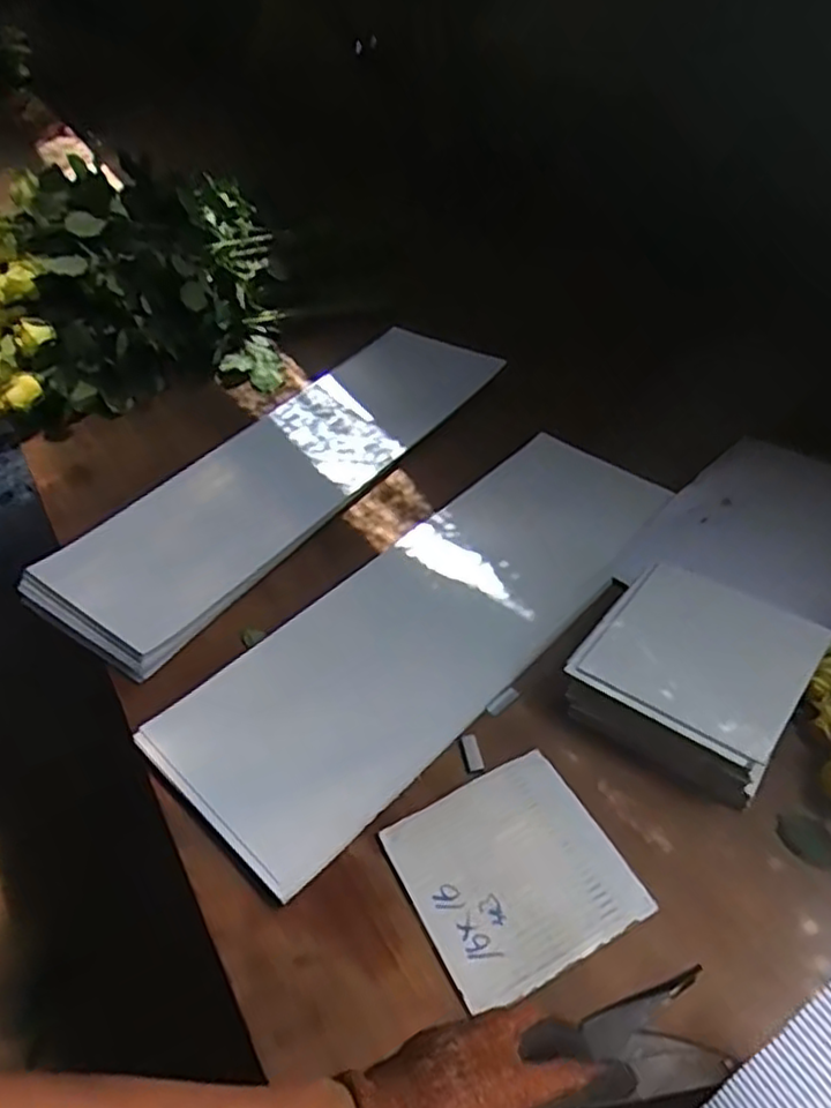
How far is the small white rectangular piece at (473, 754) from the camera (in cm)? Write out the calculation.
Opposite edges: (465, 734), (478, 774)
Actual size: about 3.6 cm
Apparent size = sqrt((478 - 465)^2 + (774 - 734)^2) = 42 px
Focal length: about 760 px
Depth = focal length * actual size / apparent size = 760 * 3.6 / 42 = 65.1 cm
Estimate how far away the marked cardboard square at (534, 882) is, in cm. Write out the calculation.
Opposite edges: (427, 935), (607, 835)
Actual size: about 15.8 cm
Apparent size = sqrt((607 - 427)^2 + (935 - 835)^2) = 206 px
Depth = focal length * actual size / apparent size = 760 * 15.8 / 206 = 58.3 cm
